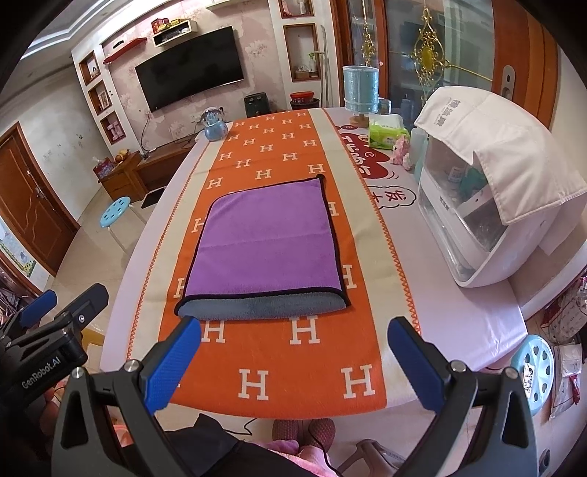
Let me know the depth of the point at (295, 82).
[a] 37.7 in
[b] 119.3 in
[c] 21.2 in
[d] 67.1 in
[d] 67.1 in

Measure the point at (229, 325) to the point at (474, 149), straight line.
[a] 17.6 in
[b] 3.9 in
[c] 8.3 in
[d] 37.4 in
[a] 17.6 in

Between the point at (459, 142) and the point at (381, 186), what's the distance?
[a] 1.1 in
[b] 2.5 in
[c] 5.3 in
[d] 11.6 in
[d] 11.6 in

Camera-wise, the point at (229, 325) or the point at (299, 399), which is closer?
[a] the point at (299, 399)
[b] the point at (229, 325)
[a] the point at (299, 399)

